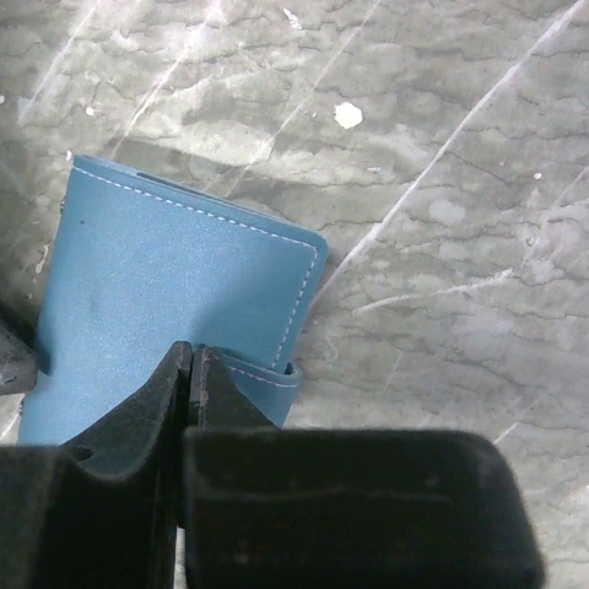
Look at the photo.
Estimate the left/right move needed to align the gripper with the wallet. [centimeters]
left: 0.5

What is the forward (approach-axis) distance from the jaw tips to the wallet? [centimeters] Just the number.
2.2

